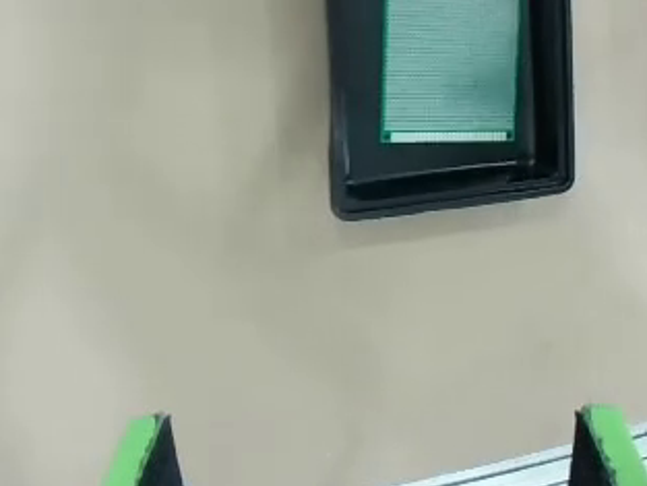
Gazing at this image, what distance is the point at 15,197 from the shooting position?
382 mm

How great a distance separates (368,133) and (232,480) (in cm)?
23.1

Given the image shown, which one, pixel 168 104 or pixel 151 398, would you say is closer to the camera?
pixel 168 104

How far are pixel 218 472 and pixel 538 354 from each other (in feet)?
0.713

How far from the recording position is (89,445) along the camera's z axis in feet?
1.412

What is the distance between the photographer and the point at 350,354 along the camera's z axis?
442mm

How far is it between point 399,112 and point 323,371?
0.521ft

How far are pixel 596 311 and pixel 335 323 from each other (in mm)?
173

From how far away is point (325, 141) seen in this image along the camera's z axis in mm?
403

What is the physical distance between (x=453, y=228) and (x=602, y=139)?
0.358 ft

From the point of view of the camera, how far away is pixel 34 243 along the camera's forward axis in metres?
0.391

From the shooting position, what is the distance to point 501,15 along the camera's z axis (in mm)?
398

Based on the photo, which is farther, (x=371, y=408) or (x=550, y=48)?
(x=371, y=408)

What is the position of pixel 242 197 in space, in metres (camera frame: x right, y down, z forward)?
(-0.044, -0.024, 0.404)

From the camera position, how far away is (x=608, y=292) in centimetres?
46.2

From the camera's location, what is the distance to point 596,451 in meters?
0.122

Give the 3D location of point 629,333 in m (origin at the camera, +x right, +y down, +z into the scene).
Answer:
(0.206, 0.064, 0.475)

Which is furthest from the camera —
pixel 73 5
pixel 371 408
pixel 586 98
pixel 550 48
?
pixel 371 408

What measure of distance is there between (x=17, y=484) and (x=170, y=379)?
129 millimetres

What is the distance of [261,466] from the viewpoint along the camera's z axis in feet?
1.488

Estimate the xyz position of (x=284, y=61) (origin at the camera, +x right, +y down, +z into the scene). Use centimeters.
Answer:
(-2.2, -9.6, 38.7)

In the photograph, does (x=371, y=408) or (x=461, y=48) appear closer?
(x=461, y=48)

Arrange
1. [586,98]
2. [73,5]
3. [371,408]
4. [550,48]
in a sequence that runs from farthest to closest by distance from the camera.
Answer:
[371,408]
[586,98]
[550,48]
[73,5]
